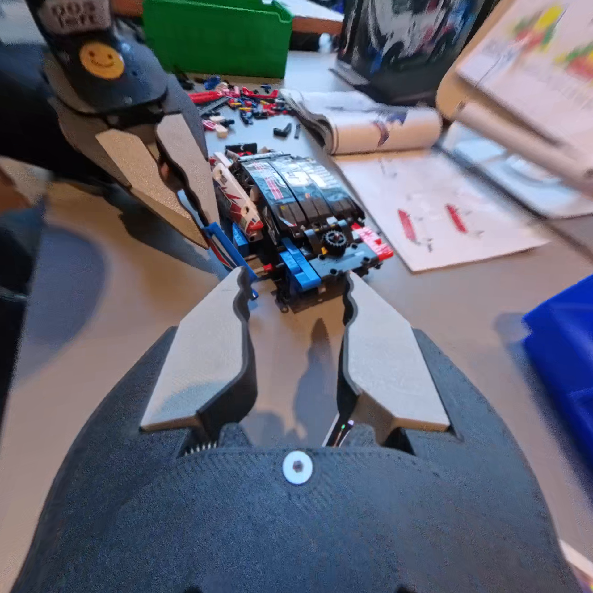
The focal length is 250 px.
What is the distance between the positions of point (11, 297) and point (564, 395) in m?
0.47

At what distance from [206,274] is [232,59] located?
580 millimetres

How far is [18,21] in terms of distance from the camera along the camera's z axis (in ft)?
2.42

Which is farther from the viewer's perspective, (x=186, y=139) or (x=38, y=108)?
(x=38, y=108)

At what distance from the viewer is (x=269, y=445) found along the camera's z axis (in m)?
0.16

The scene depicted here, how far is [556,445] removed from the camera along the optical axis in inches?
6.93

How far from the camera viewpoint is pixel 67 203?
0.27m

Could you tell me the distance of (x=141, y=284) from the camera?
0.725ft

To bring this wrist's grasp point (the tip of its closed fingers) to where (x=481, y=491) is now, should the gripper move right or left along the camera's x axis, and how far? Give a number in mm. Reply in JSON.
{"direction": "right", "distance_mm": 38}

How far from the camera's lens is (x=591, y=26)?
11.45 inches

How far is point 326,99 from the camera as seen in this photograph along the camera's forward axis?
521 mm

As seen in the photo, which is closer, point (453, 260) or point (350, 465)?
point (350, 465)

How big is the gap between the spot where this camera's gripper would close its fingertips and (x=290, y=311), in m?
0.07

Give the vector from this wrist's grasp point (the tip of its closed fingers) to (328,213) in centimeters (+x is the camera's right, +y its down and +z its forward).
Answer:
(2.8, -5.6, 5.8)

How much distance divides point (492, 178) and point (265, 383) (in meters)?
0.49

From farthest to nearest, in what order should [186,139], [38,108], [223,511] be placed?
[38,108], [186,139], [223,511]

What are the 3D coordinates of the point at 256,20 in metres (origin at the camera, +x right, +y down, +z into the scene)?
(-0.079, -0.548, 0.494)

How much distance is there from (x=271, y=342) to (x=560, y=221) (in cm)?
44.8

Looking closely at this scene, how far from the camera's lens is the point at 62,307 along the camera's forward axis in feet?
0.66

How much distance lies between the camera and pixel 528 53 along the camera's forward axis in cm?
32.9

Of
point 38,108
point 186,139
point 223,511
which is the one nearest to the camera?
point 223,511

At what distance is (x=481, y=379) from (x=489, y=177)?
377 mm

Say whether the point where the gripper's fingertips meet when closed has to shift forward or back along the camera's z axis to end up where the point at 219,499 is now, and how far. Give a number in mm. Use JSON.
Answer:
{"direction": "back", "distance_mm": 107}

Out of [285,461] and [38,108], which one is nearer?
[285,461]

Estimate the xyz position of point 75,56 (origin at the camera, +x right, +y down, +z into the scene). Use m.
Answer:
(-0.149, -0.162, 0.169)

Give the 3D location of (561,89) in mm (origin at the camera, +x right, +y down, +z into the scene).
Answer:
(326, -255, 306)
